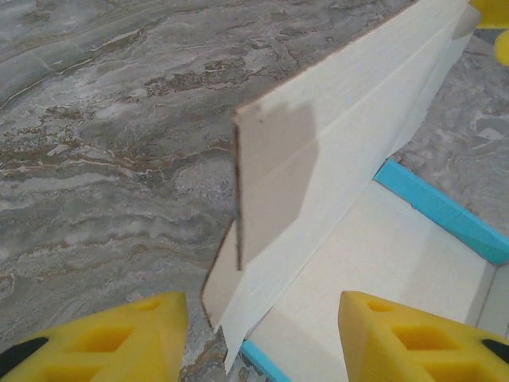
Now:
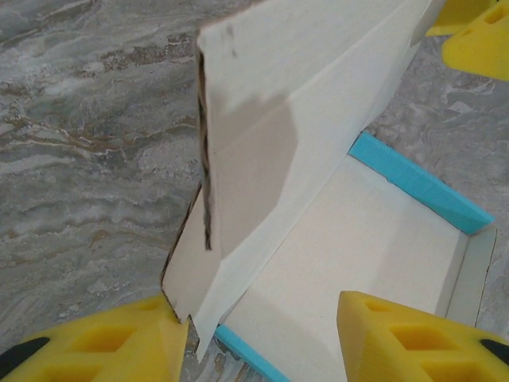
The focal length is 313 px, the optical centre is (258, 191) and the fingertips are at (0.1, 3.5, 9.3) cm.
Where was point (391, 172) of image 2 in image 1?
[416, 198]
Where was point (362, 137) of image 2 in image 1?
[387, 164]
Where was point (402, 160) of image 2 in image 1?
[427, 187]
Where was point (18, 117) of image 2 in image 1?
[72, 138]
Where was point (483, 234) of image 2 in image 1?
out of view
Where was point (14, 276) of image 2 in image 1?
[64, 283]
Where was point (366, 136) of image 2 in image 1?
[391, 163]
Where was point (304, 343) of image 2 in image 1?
[324, 363]
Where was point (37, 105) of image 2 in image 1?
[89, 128]
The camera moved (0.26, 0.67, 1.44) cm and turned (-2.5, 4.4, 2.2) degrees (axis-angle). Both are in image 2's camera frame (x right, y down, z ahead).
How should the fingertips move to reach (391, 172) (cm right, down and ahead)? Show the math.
Match in image 1: (416, 198)
Lens distortion: small
Without the rotation = (416, 198) rotated by (2.5, -4.4, -2.2) degrees = (387, 179)
Parallax in y = 179 - 172 = 7 px, too small to triangulate
Depth ~ 27.8 cm
Right of the camera = (x - centre x) * depth / focal length = (391 - 258) * 27.8 / 313 = 11.8 cm
Down from the camera = (y - centre y) * depth / focal length = (172 - 191) * 27.8 / 313 = -1.7 cm
From the fingertips = (right, down, depth) - fingertips = (11.8, -1.7, 27.8) - (0.1, 3.5, 9.3) = (11.7, -5.2, 18.5) cm
If I closed now, would that point be between the fingertips? no
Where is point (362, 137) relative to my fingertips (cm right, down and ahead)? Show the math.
Match in image 1: (387, 164)
Lens distortion: small
Without the rotation = (387, 164) rotated by (2.5, -4.4, -2.2) degrees = (359, 147)
Parallax in y = 147 - 137 = 10 px
Pixels from centre = 147 - 191 = -44 px
Depth = (focal length * move down - pixels from centre * move ahead) / parallax = (313 * 0.67 - (-44) * 1.44) / 10 = (209.71 - (-63.36)) / 10 = 273.07 / 10 = 27.3 cm
Right of the camera = (x - centre x) * depth / focal length = (362 - 258) * 27.3 / 313 = 9.1 cm
Down from the camera = (y - centre y) * depth / focal length = (137 - 191) * 27.3 / 313 = -4.7 cm
From the fingertips = (right, down, depth) - fingertips = (9.1, -4.7, 27.3) - (0.1, 3.5, 9.3) = (9.0, -8.2, 18.0) cm
If I closed now, would that point be between the fingertips? no
